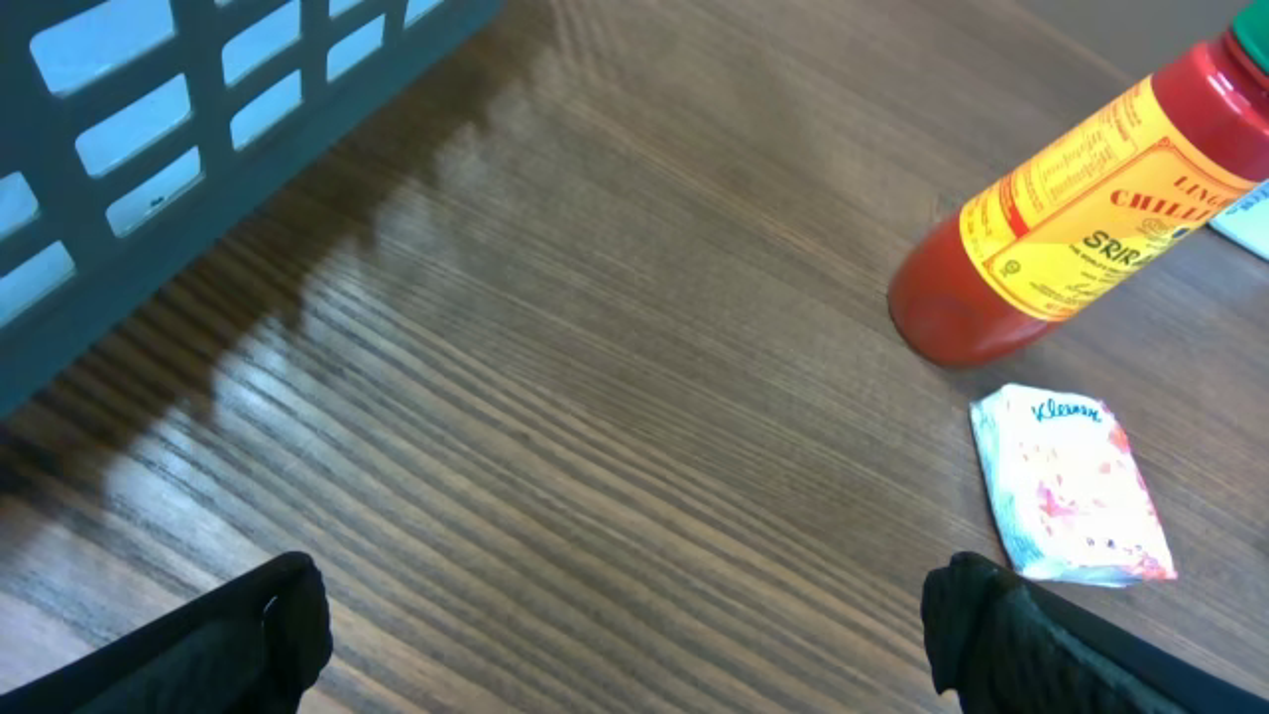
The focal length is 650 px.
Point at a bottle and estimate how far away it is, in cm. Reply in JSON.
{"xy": [1160, 159], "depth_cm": 19.1}
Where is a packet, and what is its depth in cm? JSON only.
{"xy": [1077, 518], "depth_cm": 23.4}
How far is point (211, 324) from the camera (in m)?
0.19
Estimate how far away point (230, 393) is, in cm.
18.4
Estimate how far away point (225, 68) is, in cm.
15.3
